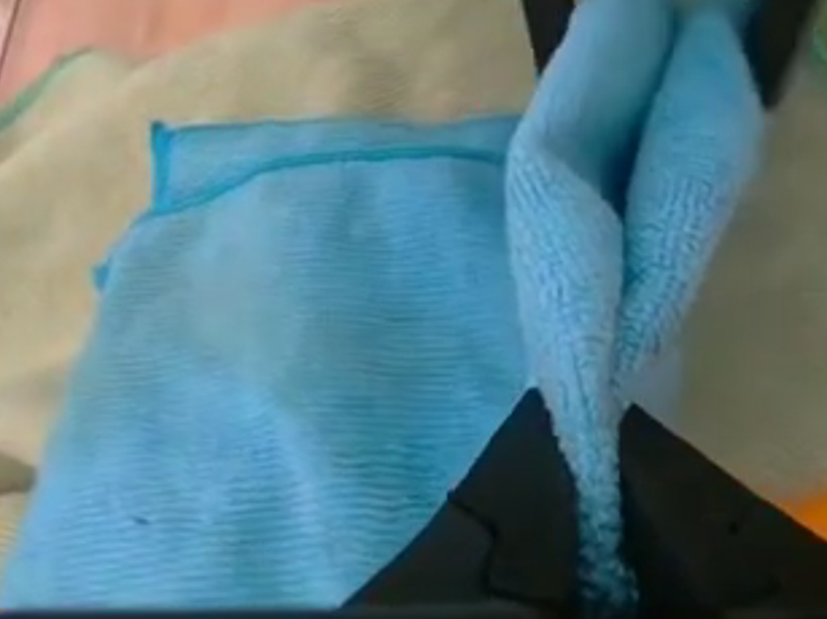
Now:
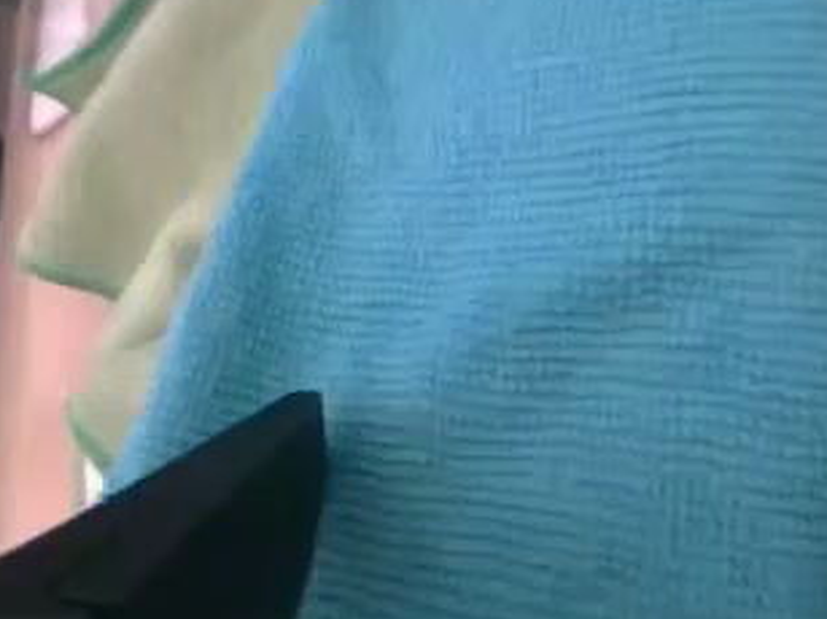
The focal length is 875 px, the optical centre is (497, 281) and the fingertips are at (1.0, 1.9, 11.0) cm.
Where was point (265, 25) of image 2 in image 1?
[49, 247]
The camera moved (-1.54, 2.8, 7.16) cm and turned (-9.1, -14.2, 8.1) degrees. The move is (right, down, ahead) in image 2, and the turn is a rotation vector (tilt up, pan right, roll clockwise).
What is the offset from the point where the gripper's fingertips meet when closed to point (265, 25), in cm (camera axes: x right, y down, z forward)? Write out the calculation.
Match in image 1: (49, 247)
Lens distortion: small
Corrected for the turn = (49, 247) rotated by (9.1, 14.2, -8.1) degrees = (283, 159)
Shift in y = 159 − 25 = 134 px
Pixels from centre = 159 − 281 = -122 px
Depth = (focal length × move down − pixels from centre × move ahead) ÷ shift = (875 × 2.8 − (-122) × 7.16) ÷ 134 = (2450 − (-873.52)) ÷ 134 = 3323.52 ÷ 134 = 24.8 cm
Right of the camera = (x − centre x) × depth ÷ focal length = (265 − 497) × 24.8 ÷ 875 = -6.6 cm
Down from the camera = (y − centre y) × depth ÷ focal length = (25 − 281) × 24.8 ÷ 875 = -7.3 cm
Offset = (right, down, depth) − fingertips = (-6.6, -7.3, 24.8) − (1.0, 1.9, 11.0) = (-7.6, -9.2, 13.8) cm
Is that point where the fingertips would close? no
